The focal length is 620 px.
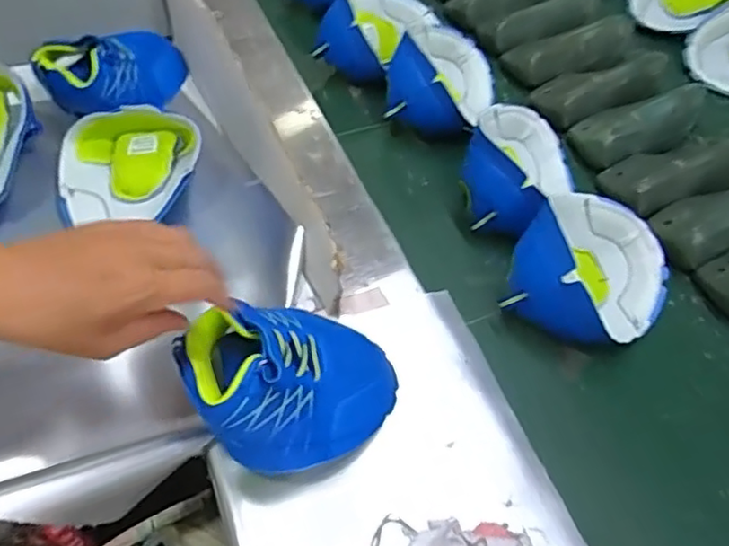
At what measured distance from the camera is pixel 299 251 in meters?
0.605

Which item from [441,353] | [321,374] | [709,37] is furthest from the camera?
[709,37]

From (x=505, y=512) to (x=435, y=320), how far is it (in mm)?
186

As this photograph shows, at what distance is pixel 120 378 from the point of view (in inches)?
21.20

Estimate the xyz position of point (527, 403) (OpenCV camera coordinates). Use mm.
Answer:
(152, 122, 584)

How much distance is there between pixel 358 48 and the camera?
0.828m

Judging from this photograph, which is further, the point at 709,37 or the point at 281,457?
the point at 709,37

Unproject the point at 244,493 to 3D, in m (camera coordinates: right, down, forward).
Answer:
(-0.093, 0.172, 0.486)

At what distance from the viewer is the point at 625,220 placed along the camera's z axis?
2.187ft

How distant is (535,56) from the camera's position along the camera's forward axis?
841mm

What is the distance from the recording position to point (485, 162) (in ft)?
2.199

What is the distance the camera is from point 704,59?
0.911m

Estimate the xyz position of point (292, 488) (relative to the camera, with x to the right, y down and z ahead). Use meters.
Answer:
(-0.057, 0.170, 0.493)

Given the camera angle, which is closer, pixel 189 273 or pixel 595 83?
pixel 189 273

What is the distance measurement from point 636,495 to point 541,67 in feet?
1.851

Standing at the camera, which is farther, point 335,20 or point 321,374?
point 335,20

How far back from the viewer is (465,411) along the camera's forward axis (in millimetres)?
540

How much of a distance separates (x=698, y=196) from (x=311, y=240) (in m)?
0.466

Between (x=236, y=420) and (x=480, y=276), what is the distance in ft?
1.069

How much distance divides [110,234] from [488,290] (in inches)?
15.54

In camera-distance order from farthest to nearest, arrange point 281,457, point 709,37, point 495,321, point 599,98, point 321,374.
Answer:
point 709,37, point 599,98, point 495,321, point 321,374, point 281,457

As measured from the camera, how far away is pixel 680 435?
0.562 meters

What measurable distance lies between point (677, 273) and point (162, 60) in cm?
67.7
